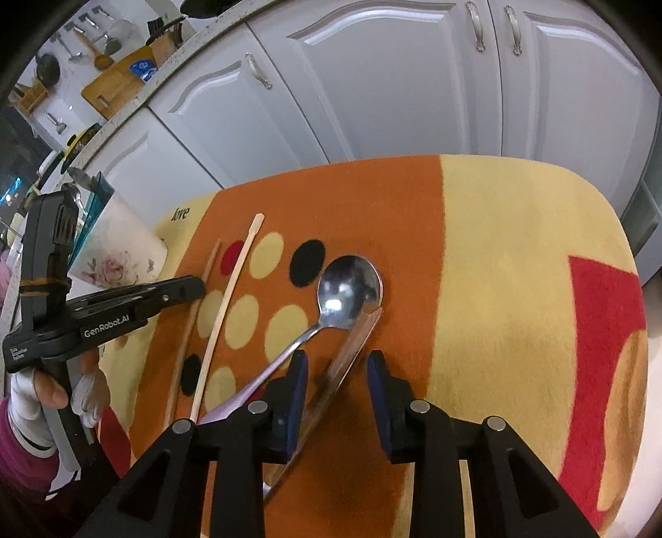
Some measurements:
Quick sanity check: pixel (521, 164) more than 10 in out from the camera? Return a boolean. false
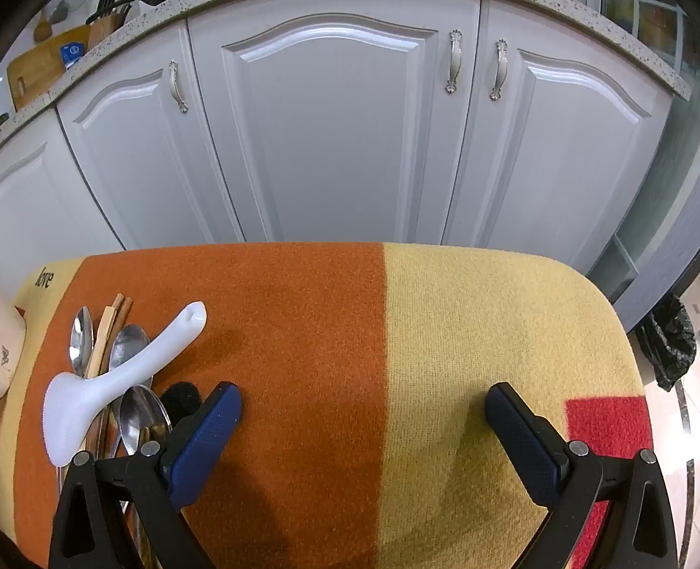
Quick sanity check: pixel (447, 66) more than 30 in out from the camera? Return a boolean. false
